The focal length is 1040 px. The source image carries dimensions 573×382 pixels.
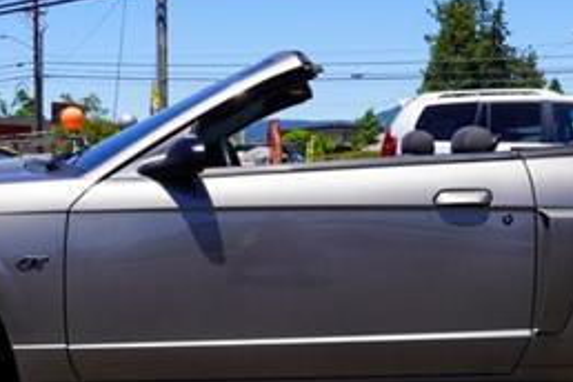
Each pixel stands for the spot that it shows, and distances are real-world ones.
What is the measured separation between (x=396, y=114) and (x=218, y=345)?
29.2 ft

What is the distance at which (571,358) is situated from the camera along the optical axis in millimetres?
3850

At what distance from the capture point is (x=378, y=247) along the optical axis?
380 cm

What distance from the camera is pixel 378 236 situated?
3805 mm

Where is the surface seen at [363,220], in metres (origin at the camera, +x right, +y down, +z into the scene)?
(0.28, 0.11, 3.81)

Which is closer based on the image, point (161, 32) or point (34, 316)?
point (34, 316)

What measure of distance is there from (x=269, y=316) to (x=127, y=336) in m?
0.52

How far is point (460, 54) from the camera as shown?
49894mm

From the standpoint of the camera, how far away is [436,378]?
12.6 ft

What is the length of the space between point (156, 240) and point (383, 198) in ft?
2.76

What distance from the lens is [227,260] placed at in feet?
12.4

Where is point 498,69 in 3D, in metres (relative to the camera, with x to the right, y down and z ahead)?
(10.51, -5.98, 51.82)

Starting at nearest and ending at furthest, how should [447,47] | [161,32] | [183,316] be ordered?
1. [183,316]
2. [161,32]
3. [447,47]

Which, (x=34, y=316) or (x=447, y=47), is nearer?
(x=34, y=316)

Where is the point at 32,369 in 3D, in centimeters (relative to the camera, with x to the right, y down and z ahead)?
(-93, 66, 380)

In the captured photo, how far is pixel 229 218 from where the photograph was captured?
380cm

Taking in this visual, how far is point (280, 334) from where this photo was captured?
12.4 ft

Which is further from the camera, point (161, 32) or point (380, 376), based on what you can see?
point (161, 32)

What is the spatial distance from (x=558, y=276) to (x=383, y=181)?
2.42 ft

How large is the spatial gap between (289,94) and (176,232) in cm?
83

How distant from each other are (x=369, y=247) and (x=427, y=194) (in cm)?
29

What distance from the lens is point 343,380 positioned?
3825 mm

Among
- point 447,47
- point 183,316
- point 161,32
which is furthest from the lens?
point 447,47
